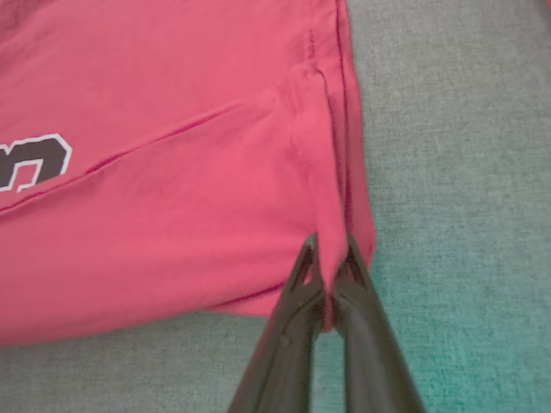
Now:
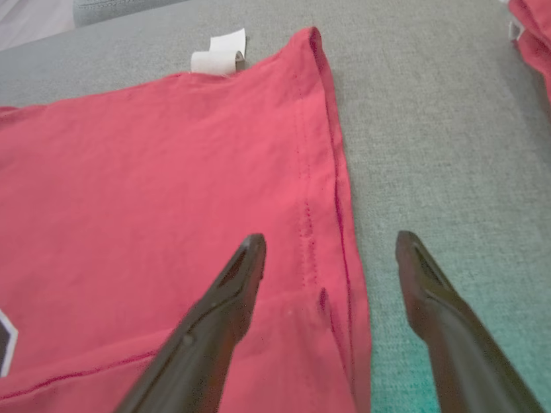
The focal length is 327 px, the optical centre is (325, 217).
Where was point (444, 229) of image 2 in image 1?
[430, 50]
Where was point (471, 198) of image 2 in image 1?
[458, 26]
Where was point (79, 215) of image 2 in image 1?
[115, 63]
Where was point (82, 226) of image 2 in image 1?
[119, 71]
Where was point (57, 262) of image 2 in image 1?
[100, 97]
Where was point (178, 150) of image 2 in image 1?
[197, 8]
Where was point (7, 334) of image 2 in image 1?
[64, 151]
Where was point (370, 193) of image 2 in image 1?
[366, 28]
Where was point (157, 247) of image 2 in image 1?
[182, 80]
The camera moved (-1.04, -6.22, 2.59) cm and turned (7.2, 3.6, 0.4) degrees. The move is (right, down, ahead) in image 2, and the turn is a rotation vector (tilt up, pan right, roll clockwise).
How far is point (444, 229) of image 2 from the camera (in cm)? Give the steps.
Same point in image 1: (430, 50)
Lens distortion: small
Corrected for the turn = (430, 50) rotated by (-7.2, -3.6, -0.4) degrees = (402, 101)
Parallax in y = 101 - 229 = -128 px
Pixels from centre = 101 - 217 = -116 px
Depth = (focal length · move down - pixels from centre · move ahead) / parallax = (327 · (-6.22) - (-116) · 2.59) / (-128) = (-2033.94 - (-300.44)) / (-128) = -1733.5 / (-128) = 13.5 cm
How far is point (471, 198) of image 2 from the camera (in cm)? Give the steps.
Same point in image 1: (458, 26)
Lens distortion: small
Corrected for the turn = (458, 26) rotated by (-7.2, -3.6, -0.4) degrees = (426, 80)
Parallax in y = 80 - 198 = -118 px
Pixels from centre = 80 - 217 = -137 px
Depth = (focal length · move down - pixels from centre · move ahead) / parallax = (327 · (-6.22) - (-137) · 2.59) / (-118) = (-2033.94 - (-354.83)) / (-118) = -1679.11 / (-118) = 14.2 cm
